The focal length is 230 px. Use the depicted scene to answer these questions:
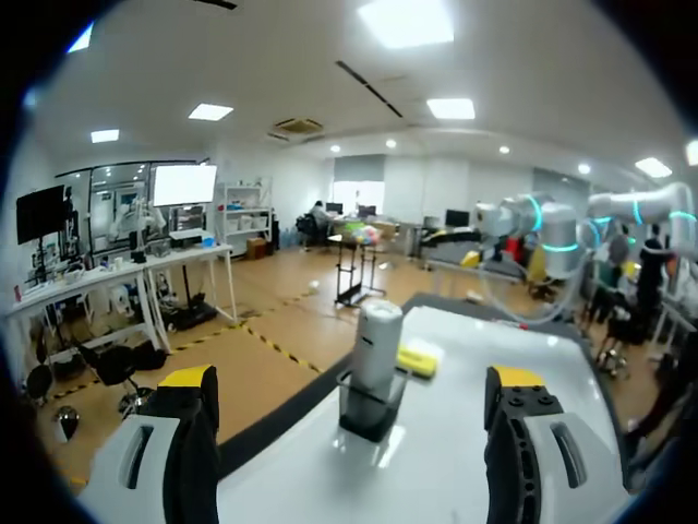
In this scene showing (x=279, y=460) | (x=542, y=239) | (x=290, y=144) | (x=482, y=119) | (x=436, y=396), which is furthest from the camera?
(x=290, y=144)

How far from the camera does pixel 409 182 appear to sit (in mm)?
4758

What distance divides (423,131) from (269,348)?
13.028 ft

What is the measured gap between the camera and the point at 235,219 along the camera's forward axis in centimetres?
409.8

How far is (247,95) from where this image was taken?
2176mm

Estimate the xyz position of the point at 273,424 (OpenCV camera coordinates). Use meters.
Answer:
(-0.124, 0.235, 0.281)

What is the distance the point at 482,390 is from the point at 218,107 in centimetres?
391.5

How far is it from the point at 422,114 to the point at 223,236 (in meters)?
4.152

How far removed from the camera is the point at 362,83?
2.094 m

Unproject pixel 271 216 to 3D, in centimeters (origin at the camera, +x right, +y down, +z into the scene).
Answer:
(-183.2, -117.4, 476.1)

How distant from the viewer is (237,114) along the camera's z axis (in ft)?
8.830

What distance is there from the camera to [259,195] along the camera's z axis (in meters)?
4.598

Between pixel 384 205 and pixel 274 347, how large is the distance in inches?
167.80

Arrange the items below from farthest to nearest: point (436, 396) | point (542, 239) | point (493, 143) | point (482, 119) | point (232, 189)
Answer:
point (232, 189), point (493, 143), point (482, 119), point (542, 239), point (436, 396)

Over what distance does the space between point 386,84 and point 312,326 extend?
9.418ft

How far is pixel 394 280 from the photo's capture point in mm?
3529

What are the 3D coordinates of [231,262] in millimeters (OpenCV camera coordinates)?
(-2295, -142, 3901)

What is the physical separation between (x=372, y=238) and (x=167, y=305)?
2.391 m

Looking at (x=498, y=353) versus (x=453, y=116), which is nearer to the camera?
(x=498, y=353)

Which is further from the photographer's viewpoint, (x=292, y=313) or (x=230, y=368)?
(x=292, y=313)

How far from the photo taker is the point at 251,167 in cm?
426.3

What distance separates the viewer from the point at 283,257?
4506 mm

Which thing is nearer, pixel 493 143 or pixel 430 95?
pixel 430 95
